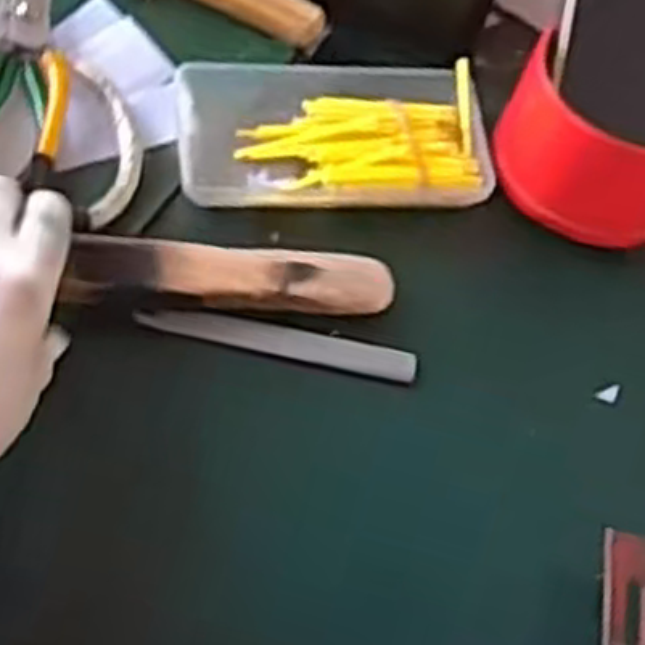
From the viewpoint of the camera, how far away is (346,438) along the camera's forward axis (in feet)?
1.669

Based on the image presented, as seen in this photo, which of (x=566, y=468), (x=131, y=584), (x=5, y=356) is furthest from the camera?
(x=566, y=468)

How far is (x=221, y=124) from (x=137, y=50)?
0.189 feet

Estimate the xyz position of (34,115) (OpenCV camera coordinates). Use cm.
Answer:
(-14.1, -10.2, 54.5)

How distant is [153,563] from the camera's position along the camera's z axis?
0.475 metres

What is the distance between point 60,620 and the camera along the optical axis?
0.455m

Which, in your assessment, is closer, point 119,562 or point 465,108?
point 119,562

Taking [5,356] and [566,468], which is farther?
[566,468]

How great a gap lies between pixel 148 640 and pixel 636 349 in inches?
10.79

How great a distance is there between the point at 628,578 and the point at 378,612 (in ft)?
0.355

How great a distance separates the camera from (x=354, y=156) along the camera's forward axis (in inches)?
22.01

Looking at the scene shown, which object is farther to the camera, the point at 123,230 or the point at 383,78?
the point at 383,78

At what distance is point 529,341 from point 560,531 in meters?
0.089

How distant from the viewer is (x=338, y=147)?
561mm

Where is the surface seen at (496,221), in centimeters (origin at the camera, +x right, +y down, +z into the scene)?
(8.4, -4.9, 57.4)

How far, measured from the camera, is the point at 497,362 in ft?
1.742

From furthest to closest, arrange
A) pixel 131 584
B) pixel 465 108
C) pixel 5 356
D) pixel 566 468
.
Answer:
1. pixel 465 108
2. pixel 566 468
3. pixel 131 584
4. pixel 5 356

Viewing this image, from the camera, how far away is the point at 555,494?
0.524 m

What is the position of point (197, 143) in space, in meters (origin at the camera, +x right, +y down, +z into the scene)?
(-0.062, -0.087, 0.555)

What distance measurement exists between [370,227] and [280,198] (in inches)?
1.82

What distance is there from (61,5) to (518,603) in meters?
0.374

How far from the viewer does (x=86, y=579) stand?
46.6cm

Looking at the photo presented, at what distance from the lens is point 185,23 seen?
0.613m
